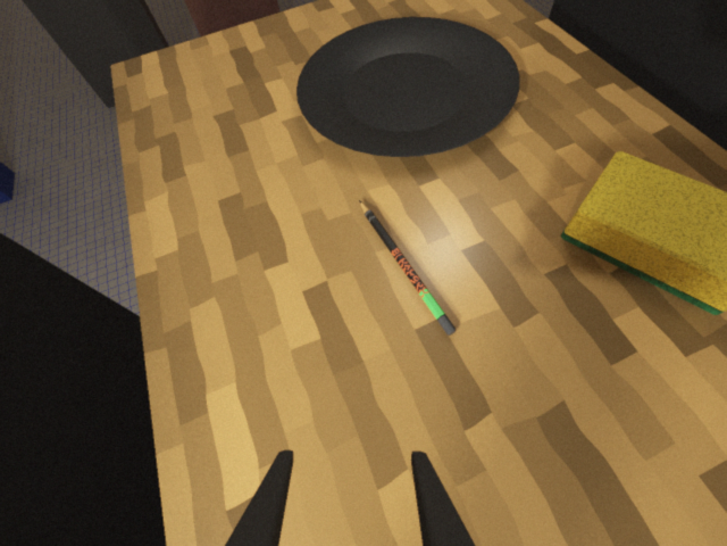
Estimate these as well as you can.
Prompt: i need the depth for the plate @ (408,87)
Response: Close to 381 mm.

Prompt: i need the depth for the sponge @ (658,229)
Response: Close to 240 mm.

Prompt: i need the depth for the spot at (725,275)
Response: Close to 221 mm.

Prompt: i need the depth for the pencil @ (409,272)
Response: Close to 273 mm.

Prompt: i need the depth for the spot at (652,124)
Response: Close to 332 mm.

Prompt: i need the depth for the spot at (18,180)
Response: Close to 1513 mm.

